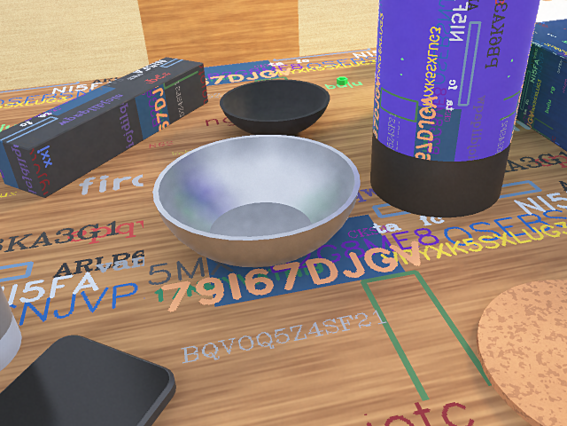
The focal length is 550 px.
The point at column 247, row 302 appears at a camera distance of 28.9cm.
In camera coordinates, the box near column 98, row 125 has a depth of 41.2cm.
The point at column 225, row 397 is at a depth of 23.9cm.
Of the bowl near column 275, row 106 and the point at column 124, row 349, the one nearer the lens is the point at column 124, row 349.
The estimated depth of the point at column 345, row 365 from the camera is 25.1cm.
From the lens, the point at column 186, row 98 is about 49.2cm away.
Of the point at column 558, row 310 and the point at column 542, row 94, the one nearer the lens is the point at column 558, row 310.
